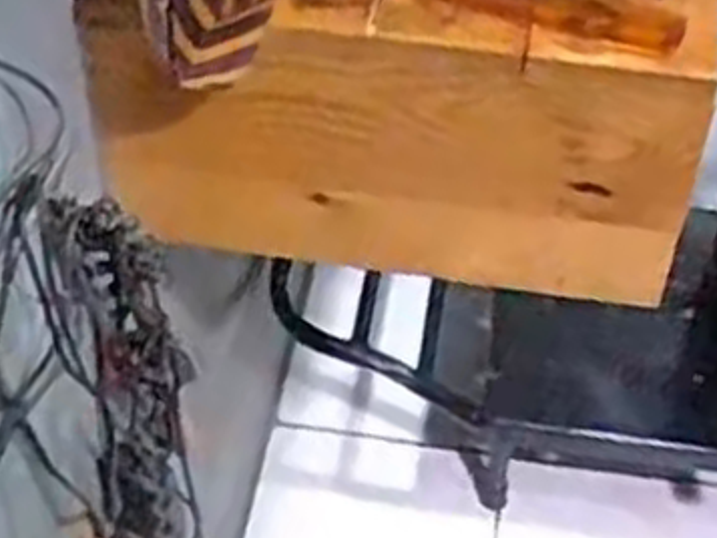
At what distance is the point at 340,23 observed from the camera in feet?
2.27

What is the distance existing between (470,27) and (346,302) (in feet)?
2.30

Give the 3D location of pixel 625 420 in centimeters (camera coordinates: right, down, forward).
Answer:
(30.1, 17.1, 147.8)

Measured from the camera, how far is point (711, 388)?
1450 mm

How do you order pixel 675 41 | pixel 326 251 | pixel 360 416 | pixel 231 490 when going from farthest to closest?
pixel 360 416, pixel 231 490, pixel 326 251, pixel 675 41

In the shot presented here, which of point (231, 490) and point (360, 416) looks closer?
point (231, 490)

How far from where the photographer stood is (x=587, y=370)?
146.7cm

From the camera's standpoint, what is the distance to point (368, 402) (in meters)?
1.64

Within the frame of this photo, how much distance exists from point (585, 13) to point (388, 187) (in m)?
0.15

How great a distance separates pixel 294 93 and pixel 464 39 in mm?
102

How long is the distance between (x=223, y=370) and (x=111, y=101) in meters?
0.68

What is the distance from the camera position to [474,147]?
2.374 ft

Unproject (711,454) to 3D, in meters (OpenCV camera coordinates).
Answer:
(0.370, 0.195, 1.379)

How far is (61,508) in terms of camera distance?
2.640 feet

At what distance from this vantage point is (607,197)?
0.74 meters

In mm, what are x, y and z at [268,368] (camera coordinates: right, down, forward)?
(-98, 107, 1404)

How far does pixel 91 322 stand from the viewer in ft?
2.50

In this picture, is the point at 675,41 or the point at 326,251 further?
the point at 326,251

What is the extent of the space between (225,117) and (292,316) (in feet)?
2.13

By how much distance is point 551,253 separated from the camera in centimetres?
77.6

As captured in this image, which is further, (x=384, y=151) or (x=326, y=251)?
(x=326, y=251)

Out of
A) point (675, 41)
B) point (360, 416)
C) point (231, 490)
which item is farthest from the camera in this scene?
point (360, 416)

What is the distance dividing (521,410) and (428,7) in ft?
2.86
